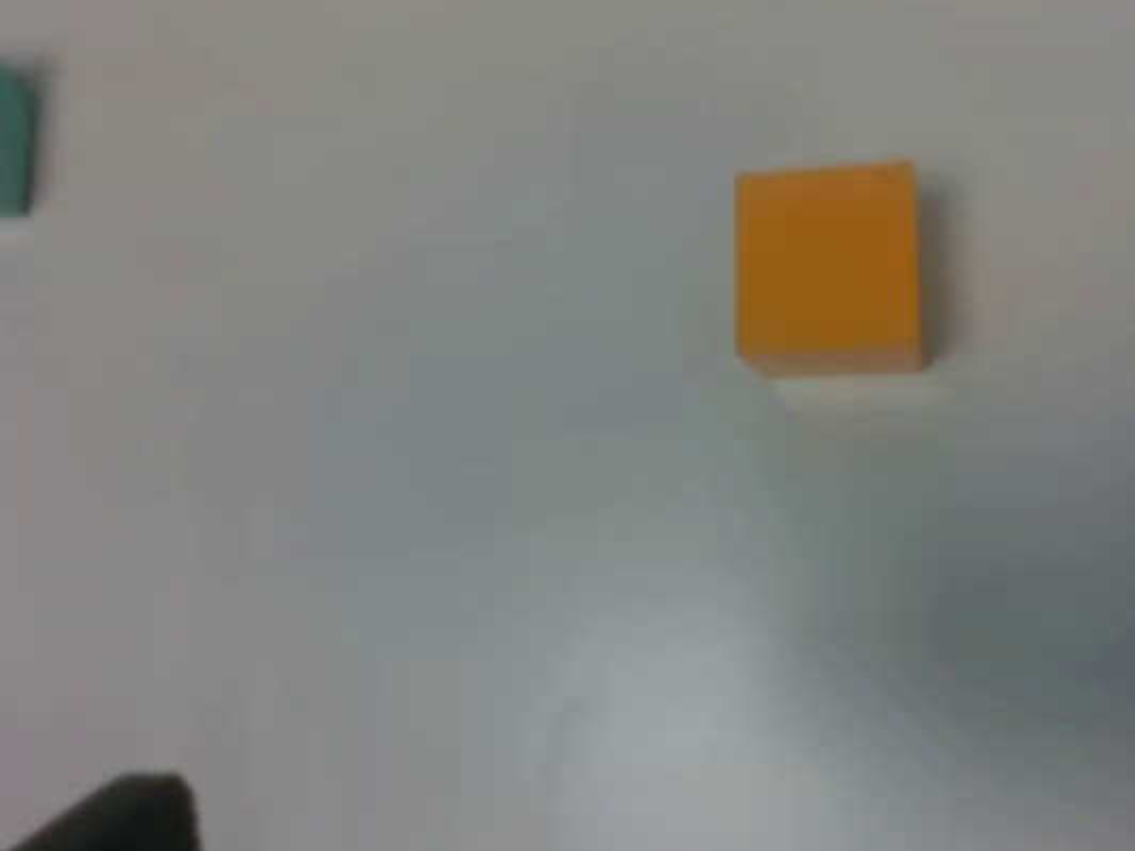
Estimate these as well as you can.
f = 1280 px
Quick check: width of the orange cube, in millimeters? 40 millimetres
